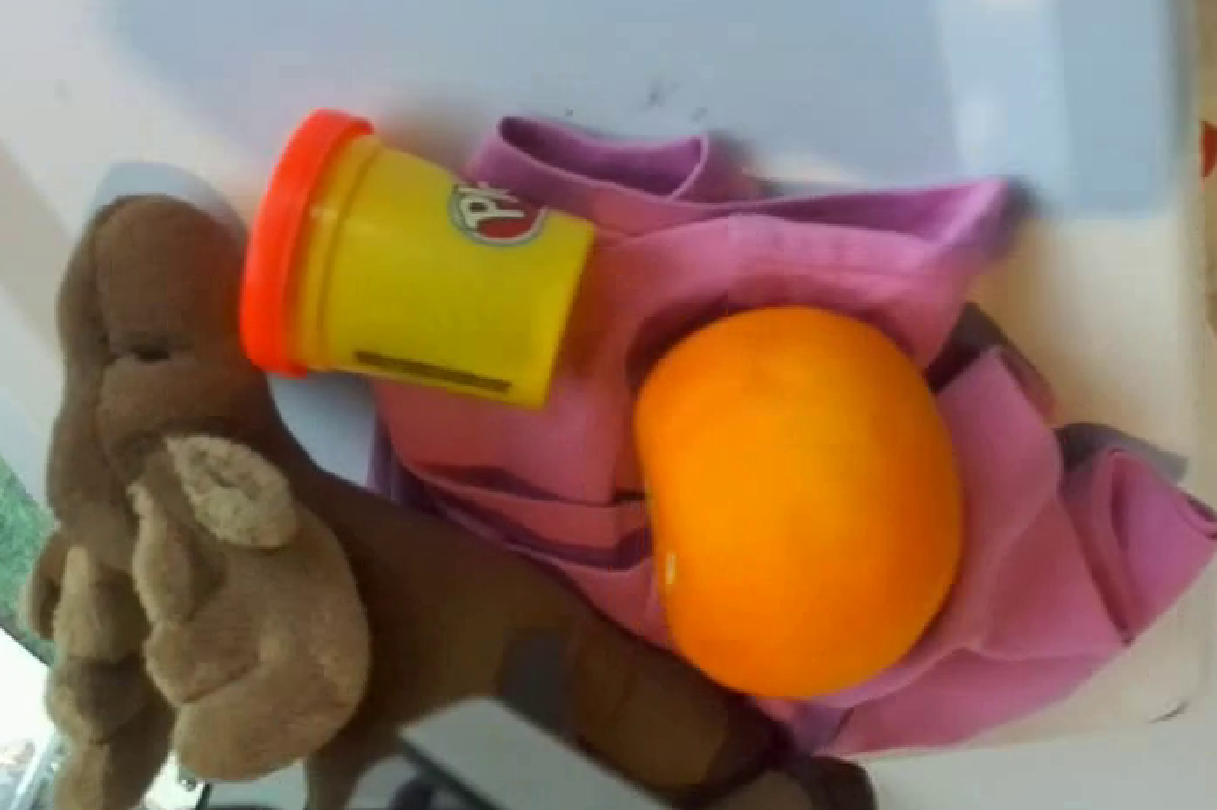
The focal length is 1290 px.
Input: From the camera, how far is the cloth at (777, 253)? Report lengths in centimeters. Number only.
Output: 24.6
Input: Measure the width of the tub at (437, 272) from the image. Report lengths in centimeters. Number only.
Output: 4.1
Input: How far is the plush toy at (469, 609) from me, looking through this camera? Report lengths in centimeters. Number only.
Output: 26.3
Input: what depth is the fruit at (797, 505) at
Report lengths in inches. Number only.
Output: 8.8
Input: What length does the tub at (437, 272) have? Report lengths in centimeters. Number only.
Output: 5.8
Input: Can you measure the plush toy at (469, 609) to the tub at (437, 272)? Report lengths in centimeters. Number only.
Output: 7.1
